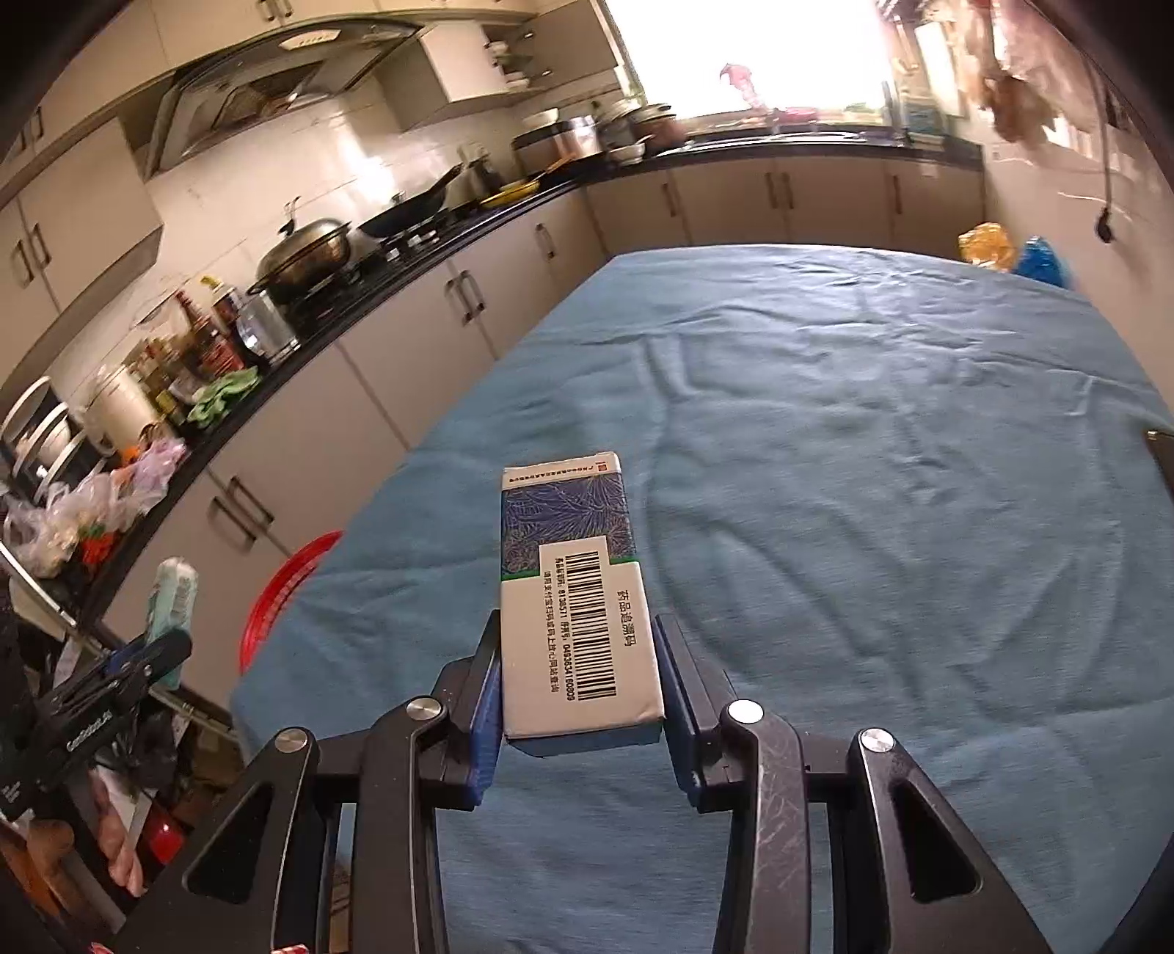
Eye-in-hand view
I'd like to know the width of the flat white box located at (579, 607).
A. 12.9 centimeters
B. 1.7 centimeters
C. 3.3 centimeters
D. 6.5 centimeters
C
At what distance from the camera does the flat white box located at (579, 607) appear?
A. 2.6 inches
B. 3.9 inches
B
